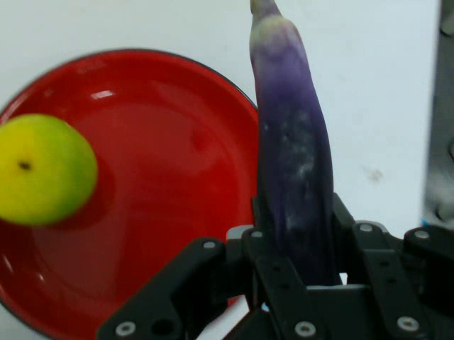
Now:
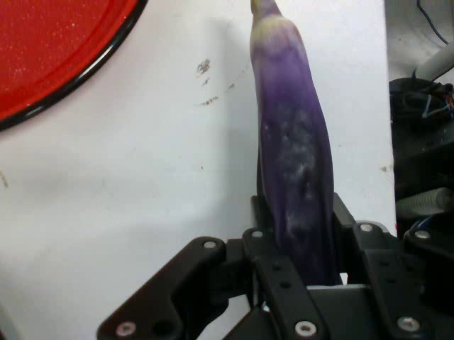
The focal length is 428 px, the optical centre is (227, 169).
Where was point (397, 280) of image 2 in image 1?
on the gripper
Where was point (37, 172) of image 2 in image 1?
out of view
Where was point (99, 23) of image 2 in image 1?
hidden
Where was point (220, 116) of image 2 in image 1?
out of view
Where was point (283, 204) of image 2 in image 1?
moved
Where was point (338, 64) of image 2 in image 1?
hidden
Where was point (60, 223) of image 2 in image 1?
out of view
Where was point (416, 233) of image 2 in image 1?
on the gripper
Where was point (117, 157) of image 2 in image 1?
out of view
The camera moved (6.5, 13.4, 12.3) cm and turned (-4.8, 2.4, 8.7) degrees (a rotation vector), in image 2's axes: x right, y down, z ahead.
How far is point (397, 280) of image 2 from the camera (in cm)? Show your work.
In image 1: it moves with the camera, so can't triangulate
Depth: about 11.1 cm
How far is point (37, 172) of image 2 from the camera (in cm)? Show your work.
In image 1: out of view, so can't triangulate
Depth: about 21.5 cm
